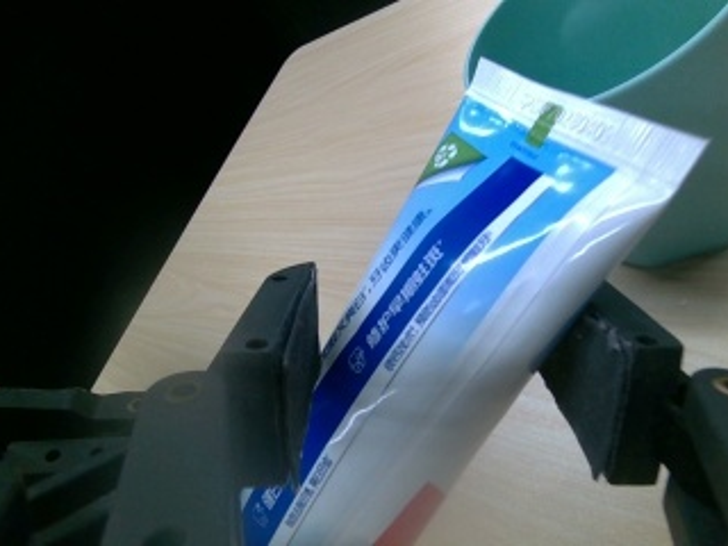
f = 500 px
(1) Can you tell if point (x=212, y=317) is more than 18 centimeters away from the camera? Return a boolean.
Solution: True
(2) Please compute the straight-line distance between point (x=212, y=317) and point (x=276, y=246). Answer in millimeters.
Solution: About 81 millimeters
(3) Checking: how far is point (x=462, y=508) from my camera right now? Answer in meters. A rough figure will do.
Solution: About 0.20 meters
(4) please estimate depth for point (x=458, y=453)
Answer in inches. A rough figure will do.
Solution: About 4 inches
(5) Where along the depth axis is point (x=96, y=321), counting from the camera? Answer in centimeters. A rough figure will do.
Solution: About 120 centimeters
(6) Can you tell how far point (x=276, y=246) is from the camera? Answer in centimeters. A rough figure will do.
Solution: About 41 centimeters
